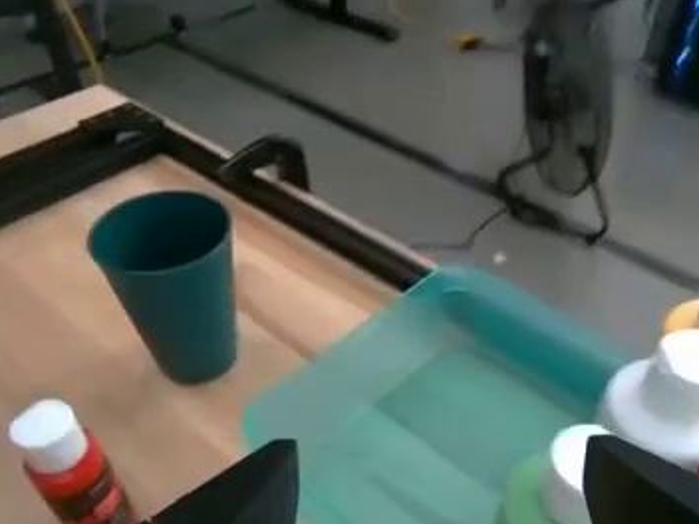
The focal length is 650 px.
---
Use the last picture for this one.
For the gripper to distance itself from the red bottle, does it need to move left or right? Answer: right
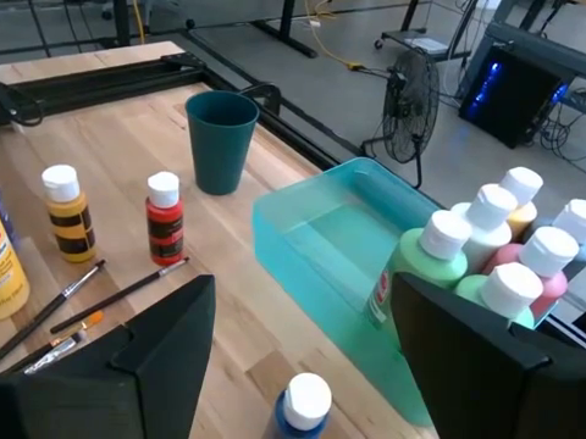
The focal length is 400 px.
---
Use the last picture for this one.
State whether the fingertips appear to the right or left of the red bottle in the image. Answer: right
